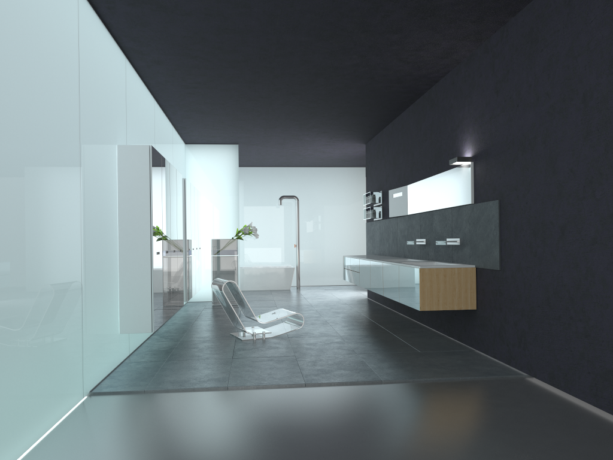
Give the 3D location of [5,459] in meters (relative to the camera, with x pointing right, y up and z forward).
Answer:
(-1.90, -1.37, 3.34)

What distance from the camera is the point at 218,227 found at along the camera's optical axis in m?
12.7

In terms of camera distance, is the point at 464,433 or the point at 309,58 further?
the point at 309,58

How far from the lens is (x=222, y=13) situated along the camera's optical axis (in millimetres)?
5505

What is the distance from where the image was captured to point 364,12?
5520 mm

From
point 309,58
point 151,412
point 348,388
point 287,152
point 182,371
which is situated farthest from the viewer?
point 287,152

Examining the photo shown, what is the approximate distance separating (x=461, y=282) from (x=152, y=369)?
12.7 feet

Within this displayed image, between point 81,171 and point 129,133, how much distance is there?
2.13 meters

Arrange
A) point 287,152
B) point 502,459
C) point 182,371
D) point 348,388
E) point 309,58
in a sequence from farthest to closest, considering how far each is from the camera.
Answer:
point 287,152 → point 309,58 → point 182,371 → point 348,388 → point 502,459

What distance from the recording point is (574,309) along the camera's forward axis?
4677 millimetres

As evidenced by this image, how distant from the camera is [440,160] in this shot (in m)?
7.92

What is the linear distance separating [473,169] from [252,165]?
10.4 m

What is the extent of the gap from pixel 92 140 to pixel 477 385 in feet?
14.8

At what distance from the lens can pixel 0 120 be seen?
334 centimetres

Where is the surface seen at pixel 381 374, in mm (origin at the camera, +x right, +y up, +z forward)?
(789, -1402, 5618)

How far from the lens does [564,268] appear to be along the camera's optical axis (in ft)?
15.8

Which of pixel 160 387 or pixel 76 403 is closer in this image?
pixel 76 403

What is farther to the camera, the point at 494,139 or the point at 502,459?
the point at 494,139

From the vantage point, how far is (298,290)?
50.1 feet

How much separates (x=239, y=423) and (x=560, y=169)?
11.8 ft

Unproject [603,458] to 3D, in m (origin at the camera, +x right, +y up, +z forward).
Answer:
(1.93, -1.41, 3.44)

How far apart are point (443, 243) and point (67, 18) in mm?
5153

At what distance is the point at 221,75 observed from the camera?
24.8 ft
